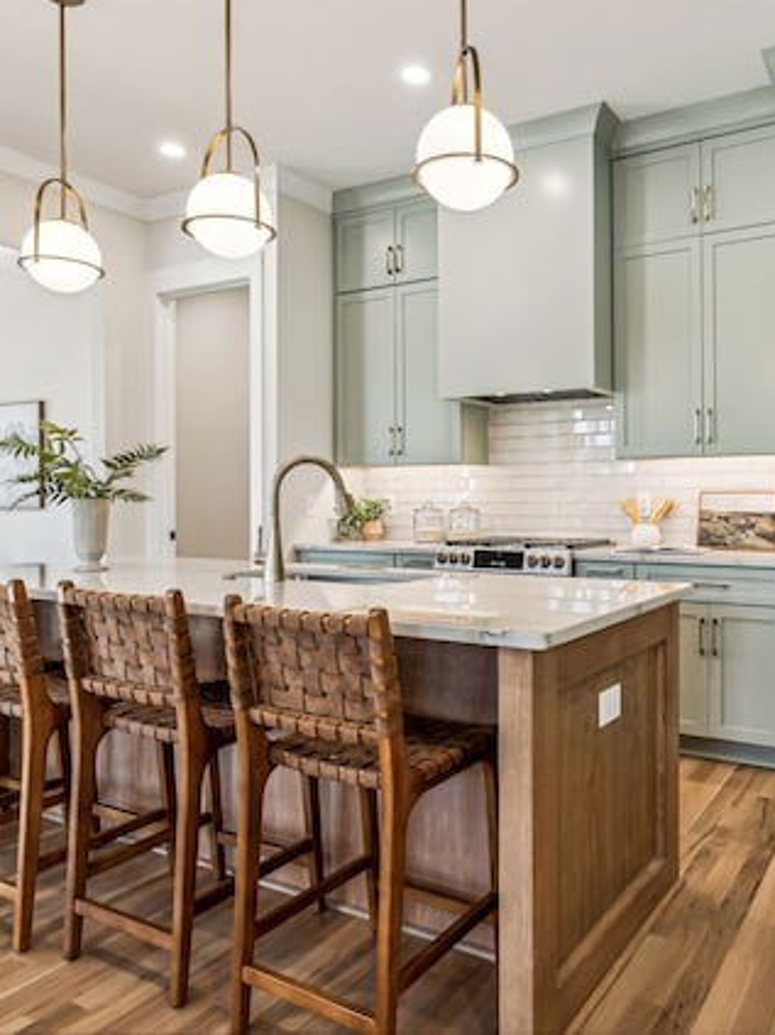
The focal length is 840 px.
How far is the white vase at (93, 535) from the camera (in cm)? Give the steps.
Edges: (90, 498), (90, 571)
True size ≈ 26.8 cm
Size in the image = 571 − 498 = 73 px
Distance from the camera = focal length × true size ÷ size in the image = 840 × 26.8 ÷ 73 = 308.4 cm
